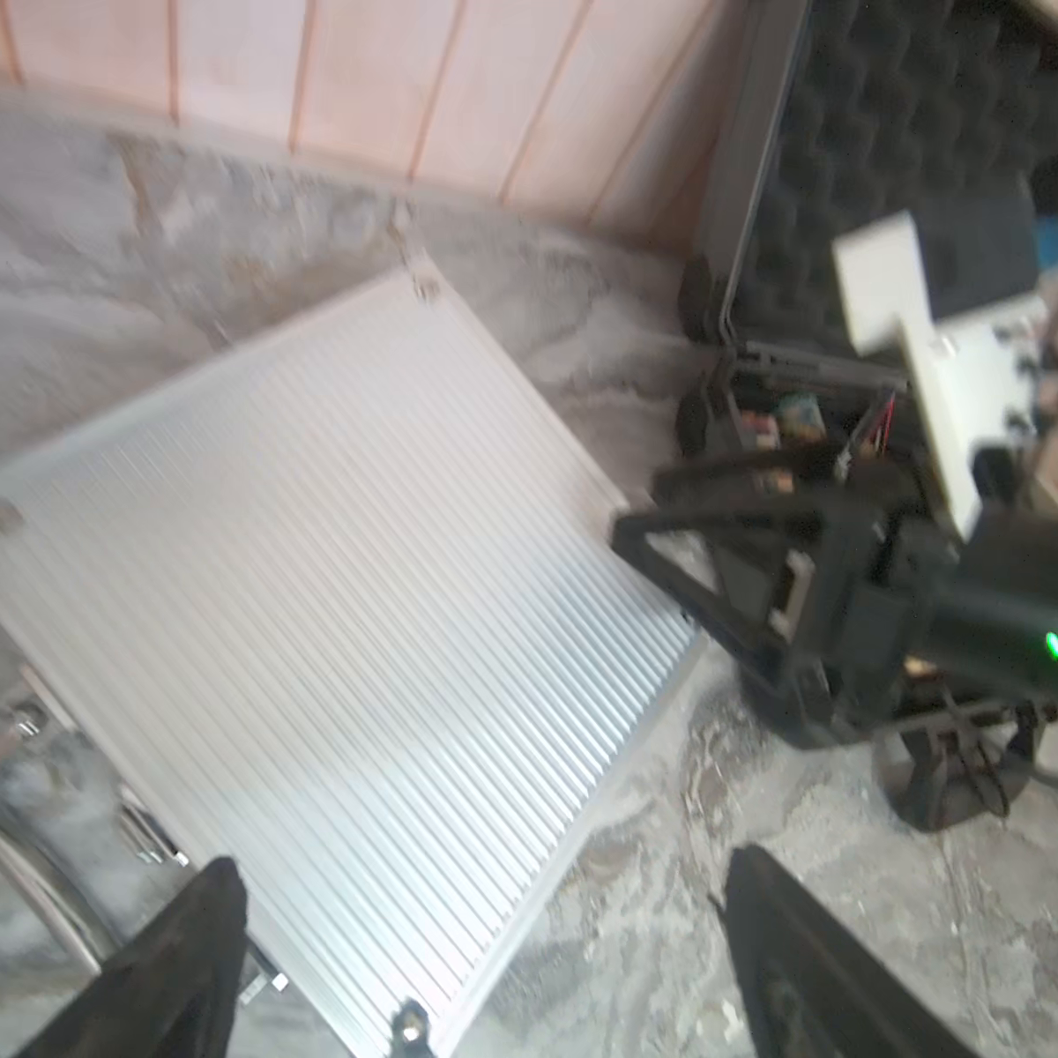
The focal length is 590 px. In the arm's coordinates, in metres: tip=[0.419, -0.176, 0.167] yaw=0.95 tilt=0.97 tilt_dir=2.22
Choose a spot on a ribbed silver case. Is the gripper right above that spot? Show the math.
Ribbed silver case: at (300, 575)
Going straight down, the gripper lands at: (358, 859)
Offset right in the image ≈ -0.026 m
Offset up in the image ≈ 0.078 m
Image right, in the arm's axes = (cos(yaw), sin(yaw)) = (cos(0.95), sin(0.95)) = (0.582, 0.813)
Image up, in the arm's axes = (-sin(yaw), cos(yaw)) = (-0.813, 0.582)
Move = offset right × image right + offset up × image up = -0.026 × (0.582, 0.813) + 0.078 × (-0.813, 0.582) = (-0.079, 0.024) m
Goal = tip + move = (0.419, -0.176) + (-0.079, 0.024) = (0.340, -0.152) m
Length of the move = √((-0.079)² + 0.024²) = 0.083 m
Lined up (within 0.02 m)? 0.083 ≥ 0.02, so no
